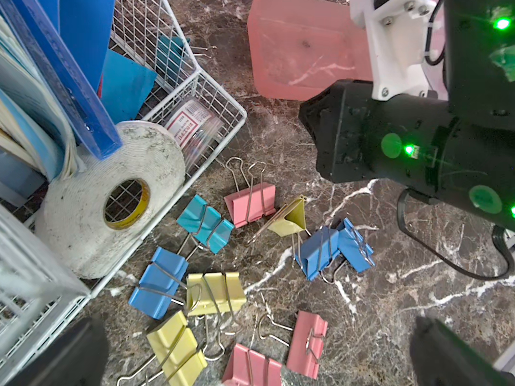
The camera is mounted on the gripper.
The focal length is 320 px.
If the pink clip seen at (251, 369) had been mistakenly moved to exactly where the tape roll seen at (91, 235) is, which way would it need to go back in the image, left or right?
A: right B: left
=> A: right
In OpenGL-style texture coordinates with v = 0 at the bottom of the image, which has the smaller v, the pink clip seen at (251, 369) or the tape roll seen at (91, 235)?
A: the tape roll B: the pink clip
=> B: the pink clip
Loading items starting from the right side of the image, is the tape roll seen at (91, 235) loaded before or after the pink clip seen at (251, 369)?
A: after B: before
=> A: after
